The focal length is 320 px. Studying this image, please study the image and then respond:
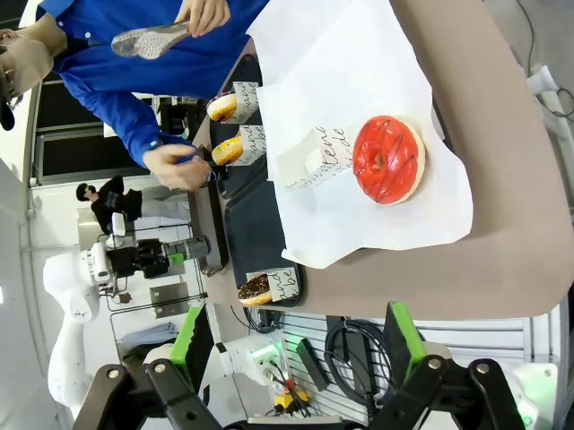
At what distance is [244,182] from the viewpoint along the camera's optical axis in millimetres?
743

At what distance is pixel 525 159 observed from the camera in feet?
0.74

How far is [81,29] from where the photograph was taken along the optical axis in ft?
1.85

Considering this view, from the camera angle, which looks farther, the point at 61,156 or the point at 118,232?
the point at 61,156

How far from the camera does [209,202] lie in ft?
3.12

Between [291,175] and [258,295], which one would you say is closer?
[291,175]

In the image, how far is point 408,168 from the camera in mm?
301

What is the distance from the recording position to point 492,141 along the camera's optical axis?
0.25 m

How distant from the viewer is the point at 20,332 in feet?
8.64

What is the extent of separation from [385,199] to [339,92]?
17.6cm

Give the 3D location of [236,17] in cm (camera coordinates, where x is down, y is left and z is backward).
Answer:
(-48.7, 12.2, -66.2)

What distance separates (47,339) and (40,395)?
84.5cm

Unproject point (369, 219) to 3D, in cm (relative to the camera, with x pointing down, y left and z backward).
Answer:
(-0.3, -9.9, -38.5)

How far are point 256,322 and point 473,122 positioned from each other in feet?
3.23

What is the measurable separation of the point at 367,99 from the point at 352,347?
0.54 metres

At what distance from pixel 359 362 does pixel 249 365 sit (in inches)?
18.26

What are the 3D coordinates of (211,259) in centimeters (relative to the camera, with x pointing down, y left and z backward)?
(12.5, 25.1, -104.1)

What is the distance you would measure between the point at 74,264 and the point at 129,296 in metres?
3.75

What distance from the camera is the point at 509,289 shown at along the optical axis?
0.819 feet

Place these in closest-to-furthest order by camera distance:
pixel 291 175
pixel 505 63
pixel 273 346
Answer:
pixel 505 63, pixel 291 175, pixel 273 346

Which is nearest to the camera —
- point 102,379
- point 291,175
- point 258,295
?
point 102,379

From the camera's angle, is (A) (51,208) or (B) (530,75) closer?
(B) (530,75)

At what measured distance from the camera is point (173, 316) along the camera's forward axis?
4.05 metres
